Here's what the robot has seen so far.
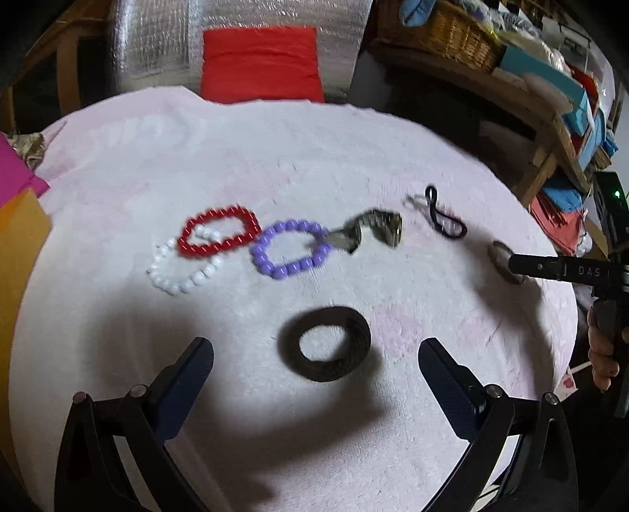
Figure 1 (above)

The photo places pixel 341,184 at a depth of 9.4 inches.
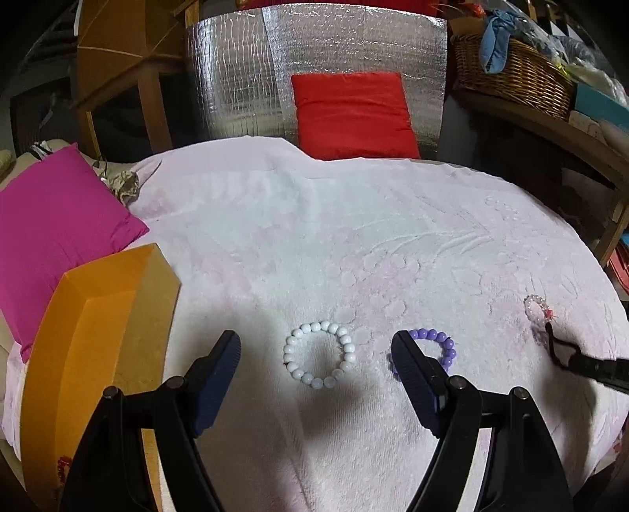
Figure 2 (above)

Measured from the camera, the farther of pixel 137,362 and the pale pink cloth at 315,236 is the pale pink cloth at 315,236.
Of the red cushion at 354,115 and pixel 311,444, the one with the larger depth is the red cushion at 354,115.
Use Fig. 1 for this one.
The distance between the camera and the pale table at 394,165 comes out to 11.7 inches.
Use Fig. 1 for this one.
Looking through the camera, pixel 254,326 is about 5.4 inches away.
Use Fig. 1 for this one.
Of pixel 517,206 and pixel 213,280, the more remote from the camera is pixel 517,206.
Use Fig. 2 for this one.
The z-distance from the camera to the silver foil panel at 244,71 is 25.9 inches.
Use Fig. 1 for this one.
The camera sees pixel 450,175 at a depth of 13.4 inches.
